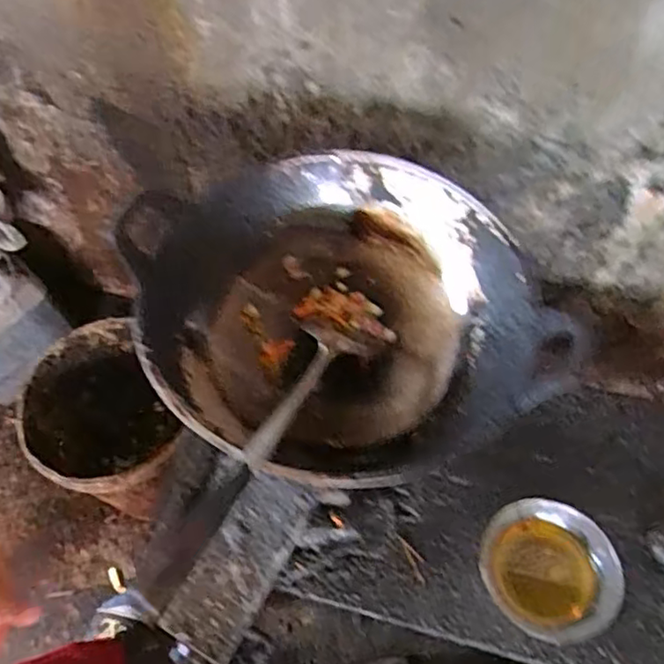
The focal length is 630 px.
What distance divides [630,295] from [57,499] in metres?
1.313

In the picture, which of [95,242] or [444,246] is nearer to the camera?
[444,246]

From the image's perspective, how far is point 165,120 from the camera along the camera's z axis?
111.5 cm

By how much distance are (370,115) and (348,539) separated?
0.641m

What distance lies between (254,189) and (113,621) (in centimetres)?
92.6

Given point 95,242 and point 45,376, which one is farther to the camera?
point 95,242

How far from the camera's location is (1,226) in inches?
46.76

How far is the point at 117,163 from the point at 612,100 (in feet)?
2.927

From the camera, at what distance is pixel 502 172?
1.042m

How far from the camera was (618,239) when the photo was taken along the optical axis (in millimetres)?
1119

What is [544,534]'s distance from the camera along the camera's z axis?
2.739 ft

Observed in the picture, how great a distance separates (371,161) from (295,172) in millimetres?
102

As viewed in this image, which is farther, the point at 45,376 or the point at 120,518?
the point at 120,518

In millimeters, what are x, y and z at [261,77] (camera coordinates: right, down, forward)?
(-109, -392, 974)

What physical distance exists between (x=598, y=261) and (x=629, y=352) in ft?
1.242

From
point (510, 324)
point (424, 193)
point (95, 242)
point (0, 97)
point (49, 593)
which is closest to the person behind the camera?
point (510, 324)

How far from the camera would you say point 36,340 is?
1442mm

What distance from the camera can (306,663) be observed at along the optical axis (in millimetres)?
1252

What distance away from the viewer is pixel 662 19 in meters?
0.779

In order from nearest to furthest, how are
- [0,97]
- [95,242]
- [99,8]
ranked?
[99,8] → [0,97] → [95,242]

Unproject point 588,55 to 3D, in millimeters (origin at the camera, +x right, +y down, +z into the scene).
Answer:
(340, -367, 839)

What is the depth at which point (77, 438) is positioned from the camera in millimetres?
1429

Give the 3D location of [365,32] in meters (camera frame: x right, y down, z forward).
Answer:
(0.047, -0.413, 0.872)
